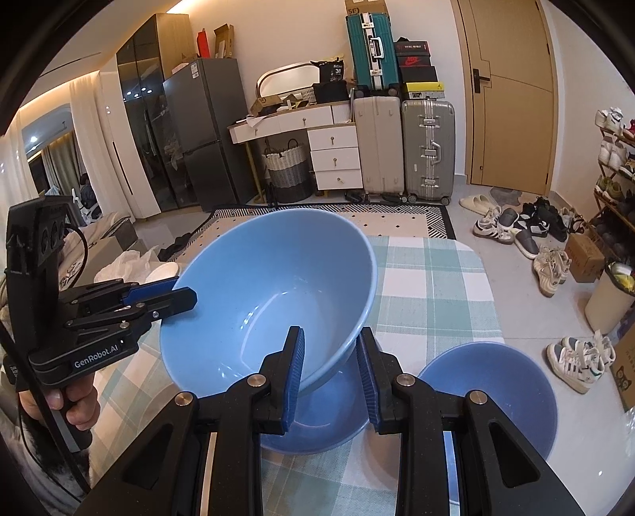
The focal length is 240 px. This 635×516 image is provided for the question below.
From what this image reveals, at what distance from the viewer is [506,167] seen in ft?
5.839

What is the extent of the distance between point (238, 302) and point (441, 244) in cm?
48.8

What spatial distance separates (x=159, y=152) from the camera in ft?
7.128

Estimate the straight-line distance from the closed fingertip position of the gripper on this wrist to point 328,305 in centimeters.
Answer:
7.7

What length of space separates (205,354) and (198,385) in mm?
40

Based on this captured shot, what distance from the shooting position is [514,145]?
5.220ft

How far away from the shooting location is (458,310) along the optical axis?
0.390 m

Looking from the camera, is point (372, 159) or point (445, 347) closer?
point (445, 347)

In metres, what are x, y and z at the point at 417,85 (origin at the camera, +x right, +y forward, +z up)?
(0.658, 1.290, 1.370)

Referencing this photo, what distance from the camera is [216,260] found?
8.74 inches

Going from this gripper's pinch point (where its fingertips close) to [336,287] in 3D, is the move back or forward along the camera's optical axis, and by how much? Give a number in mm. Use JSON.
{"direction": "forward", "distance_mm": 72}

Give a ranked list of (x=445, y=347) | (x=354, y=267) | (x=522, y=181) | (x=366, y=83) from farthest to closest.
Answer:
(x=522, y=181) > (x=366, y=83) > (x=445, y=347) > (x=354, y=267)

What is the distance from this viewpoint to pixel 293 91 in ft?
5.718

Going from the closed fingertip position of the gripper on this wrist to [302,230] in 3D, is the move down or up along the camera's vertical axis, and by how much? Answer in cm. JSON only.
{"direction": "up", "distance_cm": 7.6}

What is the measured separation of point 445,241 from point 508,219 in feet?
4.406

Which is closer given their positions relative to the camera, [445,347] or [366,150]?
[445,347]

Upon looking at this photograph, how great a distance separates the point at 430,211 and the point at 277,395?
185.5 cm

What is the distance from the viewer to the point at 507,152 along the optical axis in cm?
167.5

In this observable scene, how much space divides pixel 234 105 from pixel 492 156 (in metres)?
2.590

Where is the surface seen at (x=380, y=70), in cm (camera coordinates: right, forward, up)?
(37.7, 125.5, 145.8)

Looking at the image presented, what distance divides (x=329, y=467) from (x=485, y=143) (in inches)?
102.65

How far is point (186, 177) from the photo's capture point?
2.343 m

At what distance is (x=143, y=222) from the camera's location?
114.43 inches

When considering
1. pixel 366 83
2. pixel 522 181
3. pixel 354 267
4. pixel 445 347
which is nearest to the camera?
pixel 354 267

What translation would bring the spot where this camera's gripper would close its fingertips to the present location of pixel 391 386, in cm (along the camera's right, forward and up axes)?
(2.2, -5.2, -0.4)

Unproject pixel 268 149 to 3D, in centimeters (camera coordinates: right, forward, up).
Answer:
(-57.1, 206.0, 118.4)

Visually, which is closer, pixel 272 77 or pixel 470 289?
pixel 470 289
